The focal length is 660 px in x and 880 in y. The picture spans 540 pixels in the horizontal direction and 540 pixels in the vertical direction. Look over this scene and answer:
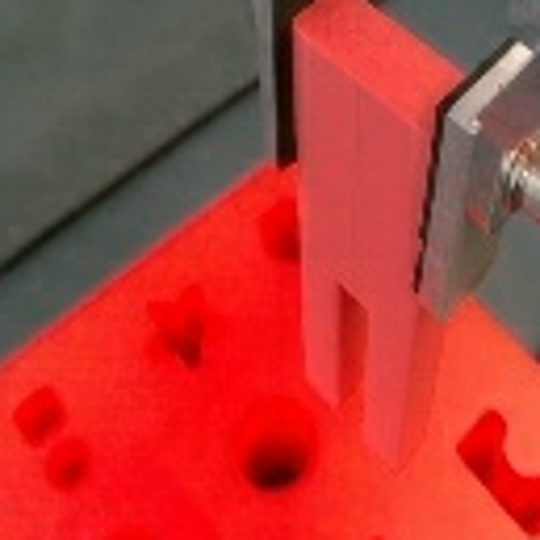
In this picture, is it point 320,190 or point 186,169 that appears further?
point 186,169

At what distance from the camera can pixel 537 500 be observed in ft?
0.89

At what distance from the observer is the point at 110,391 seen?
0.30m

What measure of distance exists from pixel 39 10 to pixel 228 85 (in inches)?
4.93

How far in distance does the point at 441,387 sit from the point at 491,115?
19.9 centimetres

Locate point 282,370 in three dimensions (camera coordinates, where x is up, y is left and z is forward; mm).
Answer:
(-35, -6, 299)

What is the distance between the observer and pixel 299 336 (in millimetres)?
307

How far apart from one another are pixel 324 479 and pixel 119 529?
0.08 m

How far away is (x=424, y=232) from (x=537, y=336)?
263mm

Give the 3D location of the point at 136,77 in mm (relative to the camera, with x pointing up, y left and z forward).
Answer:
(93, 86, 443)

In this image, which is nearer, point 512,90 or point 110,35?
point 512,90

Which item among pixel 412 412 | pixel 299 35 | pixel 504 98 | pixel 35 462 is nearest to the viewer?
pixel 504 98

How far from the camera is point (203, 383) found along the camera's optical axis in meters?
0.30

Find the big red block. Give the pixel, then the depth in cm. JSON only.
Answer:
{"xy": [144, 525], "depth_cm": 26.4}

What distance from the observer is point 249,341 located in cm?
30.8

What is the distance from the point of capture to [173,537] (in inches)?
10.26

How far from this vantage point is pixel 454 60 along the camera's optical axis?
19.32 inches

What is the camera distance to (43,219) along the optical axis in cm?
41.5
